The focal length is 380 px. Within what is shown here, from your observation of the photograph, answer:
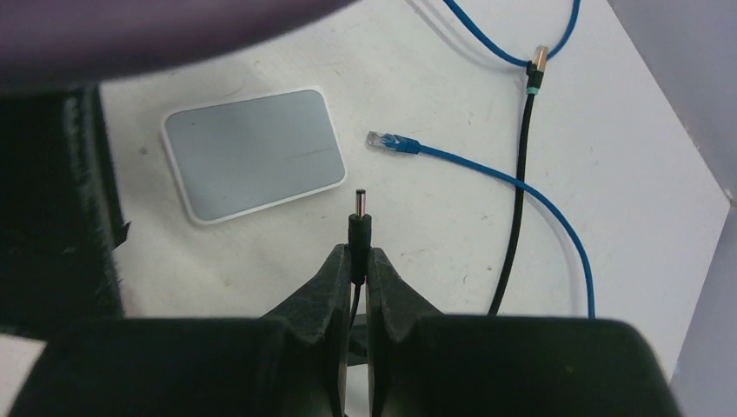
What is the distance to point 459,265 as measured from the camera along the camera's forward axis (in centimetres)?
32.1

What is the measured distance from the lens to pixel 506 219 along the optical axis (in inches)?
13.70

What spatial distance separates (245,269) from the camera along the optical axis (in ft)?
0.803

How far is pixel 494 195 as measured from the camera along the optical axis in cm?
34.4

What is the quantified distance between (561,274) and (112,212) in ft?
1.250

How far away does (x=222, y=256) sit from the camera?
0.784ft

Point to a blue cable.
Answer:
[487,169]

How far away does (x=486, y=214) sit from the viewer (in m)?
0.338

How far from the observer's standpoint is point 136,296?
21.7cm

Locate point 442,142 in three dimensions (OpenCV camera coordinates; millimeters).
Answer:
(66, -56, 322)

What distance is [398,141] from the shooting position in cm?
28.7

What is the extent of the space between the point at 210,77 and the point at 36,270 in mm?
181

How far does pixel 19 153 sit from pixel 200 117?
0.147m

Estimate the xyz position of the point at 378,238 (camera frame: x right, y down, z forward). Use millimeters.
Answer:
(10, 23, 289)

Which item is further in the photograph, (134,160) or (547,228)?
(547,228)

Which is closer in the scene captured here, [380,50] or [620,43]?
[380,50]

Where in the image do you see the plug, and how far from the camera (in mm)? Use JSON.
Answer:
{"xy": [359, 221], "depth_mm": 134}

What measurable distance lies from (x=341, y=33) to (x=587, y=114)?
29.3cm
